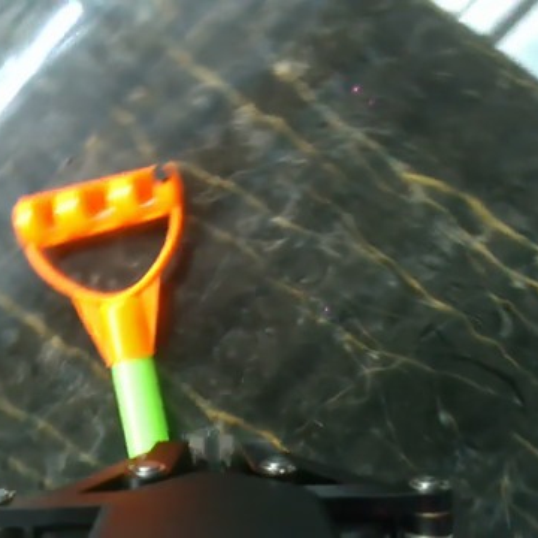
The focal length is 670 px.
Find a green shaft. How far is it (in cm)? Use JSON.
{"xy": [135, 372], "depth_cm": 31.4}
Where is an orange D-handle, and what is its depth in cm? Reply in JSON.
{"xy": [115, 202], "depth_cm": 32.3}
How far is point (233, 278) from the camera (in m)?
0.328
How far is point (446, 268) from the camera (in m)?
0.321
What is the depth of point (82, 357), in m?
0.332
